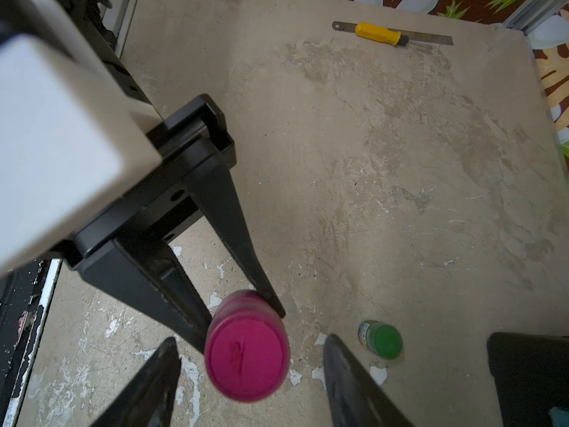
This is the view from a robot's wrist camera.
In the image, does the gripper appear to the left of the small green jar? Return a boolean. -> true
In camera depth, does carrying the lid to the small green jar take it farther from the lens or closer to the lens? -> farther
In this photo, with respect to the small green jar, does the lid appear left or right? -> left
